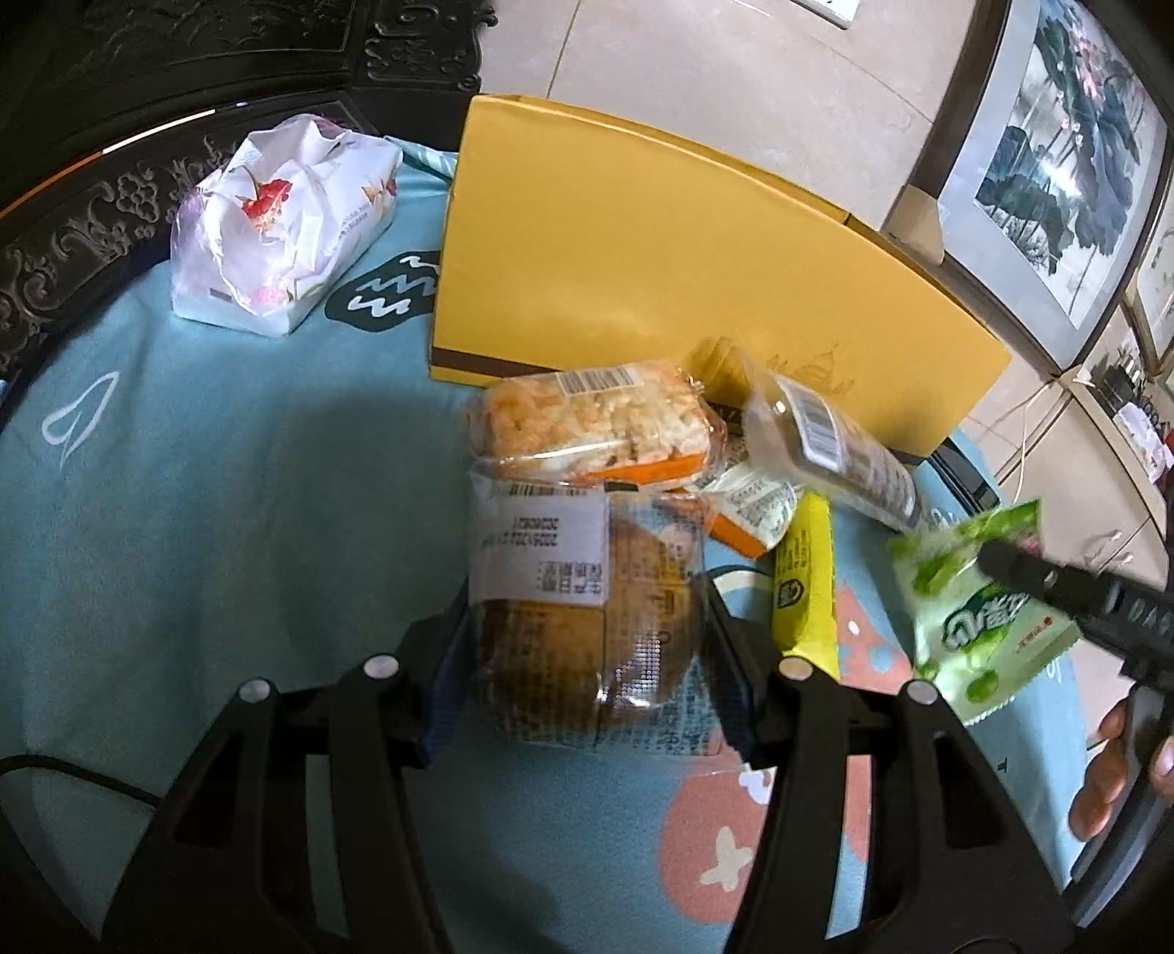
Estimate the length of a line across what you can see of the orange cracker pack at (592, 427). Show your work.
True size ≈ 8.3 cm
Edges: (473, 439), (714, 415)
Size in the image = √((714 − 473)² + (439 − 415)²) = 242 px
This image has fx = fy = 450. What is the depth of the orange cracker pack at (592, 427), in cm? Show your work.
Depth = focal length × true size / size in the image = 450 × 8.3 / 242 = 15.4 cm
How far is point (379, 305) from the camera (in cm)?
21.8
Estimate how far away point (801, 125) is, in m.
0.383
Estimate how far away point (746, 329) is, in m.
0.174
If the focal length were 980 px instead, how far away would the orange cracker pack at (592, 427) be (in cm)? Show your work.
Depth = focal length × true size / size in the image = 980 × 8.3 / 242 = 33.6 cm
